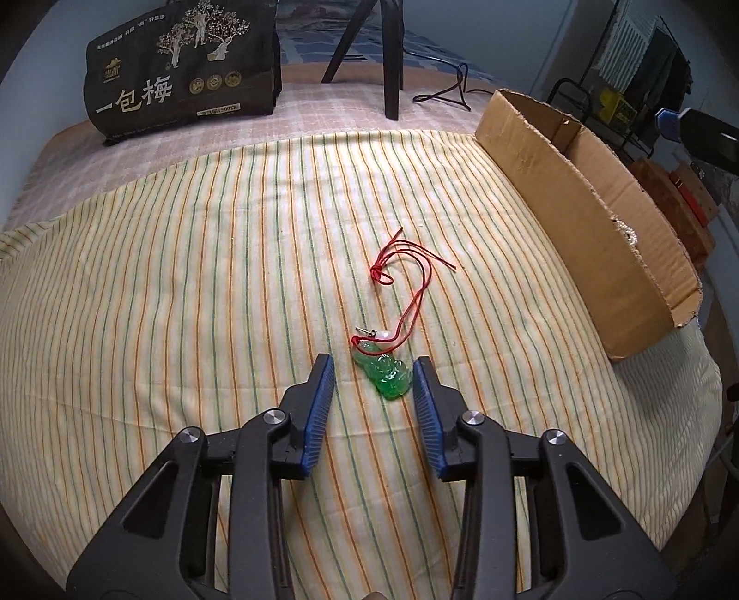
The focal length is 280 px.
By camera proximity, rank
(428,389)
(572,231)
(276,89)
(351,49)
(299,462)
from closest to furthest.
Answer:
(299,462)
(428,389)
(572,231)
(276,89)
(351,49)

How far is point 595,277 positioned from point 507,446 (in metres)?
0.160

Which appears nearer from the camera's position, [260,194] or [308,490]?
[308,490]

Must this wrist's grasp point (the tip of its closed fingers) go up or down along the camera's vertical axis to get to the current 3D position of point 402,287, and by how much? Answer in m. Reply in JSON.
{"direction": "up", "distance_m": 0.037}

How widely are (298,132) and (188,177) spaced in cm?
10.2

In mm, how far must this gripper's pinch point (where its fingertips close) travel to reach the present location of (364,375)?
7

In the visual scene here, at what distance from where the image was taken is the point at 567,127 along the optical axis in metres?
0.250

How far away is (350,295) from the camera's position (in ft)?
0.471

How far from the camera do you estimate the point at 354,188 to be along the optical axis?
0.184 meters

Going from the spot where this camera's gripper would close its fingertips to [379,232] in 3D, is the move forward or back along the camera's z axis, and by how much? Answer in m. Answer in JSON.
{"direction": "forward", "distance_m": 0.037}

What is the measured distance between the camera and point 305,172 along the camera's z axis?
0.186 metres

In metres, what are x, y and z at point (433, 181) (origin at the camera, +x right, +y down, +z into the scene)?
(0.048, -0.084, 0.203)

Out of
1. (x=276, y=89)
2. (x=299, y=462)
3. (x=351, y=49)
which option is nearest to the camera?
(x=299, y=462)

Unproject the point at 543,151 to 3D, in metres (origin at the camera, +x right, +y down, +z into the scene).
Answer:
(0.130, -0.105, 0.166)

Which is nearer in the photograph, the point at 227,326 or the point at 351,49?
the point at 227,326

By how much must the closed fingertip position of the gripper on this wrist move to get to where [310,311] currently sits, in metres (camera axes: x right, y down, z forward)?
(-0.029, -0.025, 0.005)

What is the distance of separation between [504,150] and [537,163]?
0.153 feet

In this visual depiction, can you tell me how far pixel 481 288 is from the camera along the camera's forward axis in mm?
158

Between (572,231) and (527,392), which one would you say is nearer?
(527,392)

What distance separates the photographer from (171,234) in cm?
14.4

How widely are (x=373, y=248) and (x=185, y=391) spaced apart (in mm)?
125

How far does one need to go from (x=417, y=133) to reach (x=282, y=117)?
0.433 ft

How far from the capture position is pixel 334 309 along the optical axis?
0.139 meters

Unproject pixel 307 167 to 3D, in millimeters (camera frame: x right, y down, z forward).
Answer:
(-45, -89, 189)

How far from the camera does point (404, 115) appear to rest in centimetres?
26.8

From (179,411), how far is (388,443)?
0.316ft

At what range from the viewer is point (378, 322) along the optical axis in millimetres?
139
